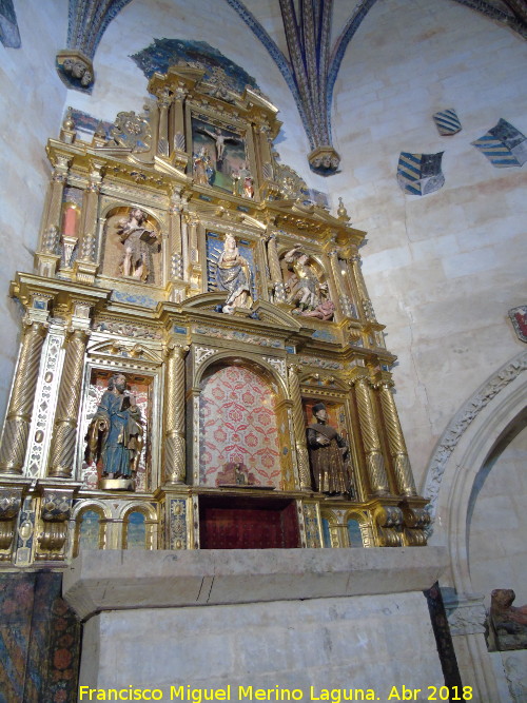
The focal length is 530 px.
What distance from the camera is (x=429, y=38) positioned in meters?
12.2

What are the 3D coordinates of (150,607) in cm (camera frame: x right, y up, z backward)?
(-50, -114, -236)

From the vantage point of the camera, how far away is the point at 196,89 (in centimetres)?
1062

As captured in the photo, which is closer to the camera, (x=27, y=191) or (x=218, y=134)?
(x=27, y=191)

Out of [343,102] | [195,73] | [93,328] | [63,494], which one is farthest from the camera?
[343,102]

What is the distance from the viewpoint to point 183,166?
9.17 m

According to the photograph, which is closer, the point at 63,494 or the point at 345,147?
the point at 63,494

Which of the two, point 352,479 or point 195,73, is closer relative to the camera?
point 352,479

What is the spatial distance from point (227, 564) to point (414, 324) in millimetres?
7135

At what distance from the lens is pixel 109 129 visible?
9094 millimetres

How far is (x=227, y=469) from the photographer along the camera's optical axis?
21.2 feet

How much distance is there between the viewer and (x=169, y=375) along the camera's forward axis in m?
6.77

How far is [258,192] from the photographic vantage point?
9852mm

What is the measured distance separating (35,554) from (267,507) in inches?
106

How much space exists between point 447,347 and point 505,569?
331 cm

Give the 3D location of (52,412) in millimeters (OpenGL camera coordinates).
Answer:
(-2362, -683, -5938)

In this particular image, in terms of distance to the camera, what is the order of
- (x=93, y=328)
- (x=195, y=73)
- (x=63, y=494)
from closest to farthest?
(x=63, y=494) < (x=93, y=328) < (x=195, y=73)

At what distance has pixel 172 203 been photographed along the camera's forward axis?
856 cm

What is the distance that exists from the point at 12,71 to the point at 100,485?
6110 mm

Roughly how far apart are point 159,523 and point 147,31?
10.2 metres

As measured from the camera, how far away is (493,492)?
786 cm

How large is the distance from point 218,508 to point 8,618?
8.02ft

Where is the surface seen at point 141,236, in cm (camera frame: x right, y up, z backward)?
(-188, 177, -820)
